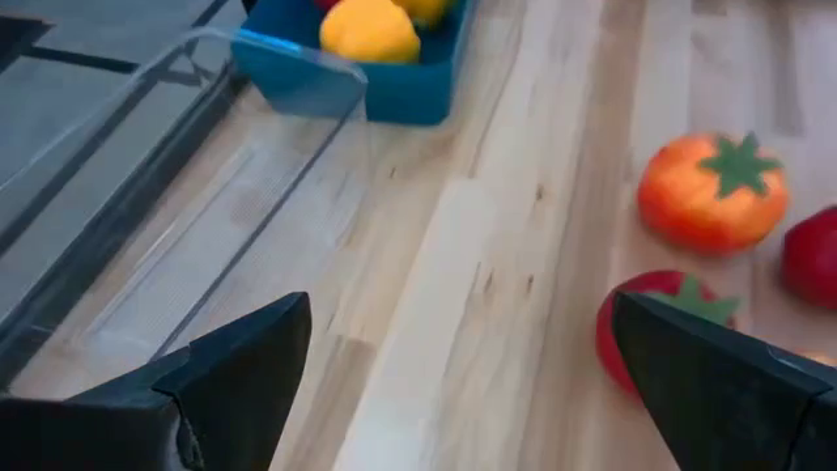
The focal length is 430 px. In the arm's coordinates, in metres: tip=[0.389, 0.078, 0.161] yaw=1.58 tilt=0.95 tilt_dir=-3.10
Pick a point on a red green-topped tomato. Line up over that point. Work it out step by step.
Red green-topped tomato: pixel (670, 285)
Spot straight below the gripper: (458, 431)
Offset right in the picture ≈ 0.112 m
Offset up in the picture ≈ 0.056 m
Picture right, in the arm's axes = (cos(yaw), sin(yaw)) = (cos(1.58), sin(1.58)) = (-0.009, 1.000)
Picture up, in the arm's axes = (-sin(yaw), cos(yaw)) = (-1.000, -0.009)
Move = offset right · picture right + offset up · picture up = 0.112 · (-0.009, 1.000) + 0.056 · (-1.000, -0.009) = (-0.057, 0.111) m
Target = tip + move = (0.389, 0.078) + (-0.057, 0.111) = (0.332, 0.189) m
Distance to move = √((-0.057)² + 0.111²) = 0.125 m
Lined up before the move (within 0.02 m)? 0.125 ≥ 0.02, so no
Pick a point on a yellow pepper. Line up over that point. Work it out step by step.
Yellow pepper: pixel (368, 33)
Spot straight below the gripper: (458, 431)
Offset right in the picture ≈ -0.057 m
Offset up in the picture ≈ 0.281 m
Picture right, in the arm's axes = (cos(yaw), sin(yaw)) = (cos(1.58), sin(1.58)) = (-0.009, 1.000)
Picture up, in the arm's axes = (-sin(yaw), cos(yaw)) = (-1.000, -0.009)
Move = offset right · picture right + offset up · picture up = -0.057 · (-0.009, 1.000) + 0.281 · (-1.000, -0.009) = (-0.280, -0.060) m
Target = tip + move = (0.389, 0.078) + (-0.280, -0.060) = (0.109, 0.018) m
Distance to move = √((-0.280)² + (-0.060)²) = 0.286 m
Lined up before the move (within 0.02 m)? 0.286 ≥ 0.02, so no
